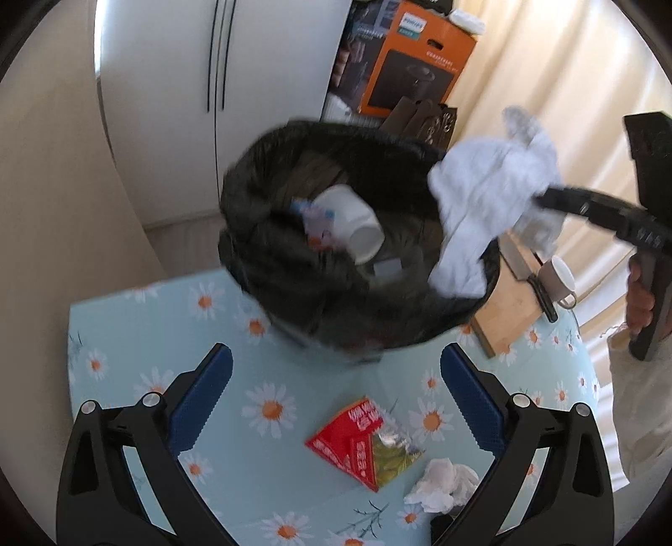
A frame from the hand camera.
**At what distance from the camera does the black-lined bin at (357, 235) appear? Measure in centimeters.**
29.0 cm

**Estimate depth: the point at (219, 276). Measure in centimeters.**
31.9 cm

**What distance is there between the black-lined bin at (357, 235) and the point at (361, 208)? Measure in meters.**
0.040 m

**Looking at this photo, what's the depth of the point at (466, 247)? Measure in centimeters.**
13.6 cm

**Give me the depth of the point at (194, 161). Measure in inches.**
38.8 in

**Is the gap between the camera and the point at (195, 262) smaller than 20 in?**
nope

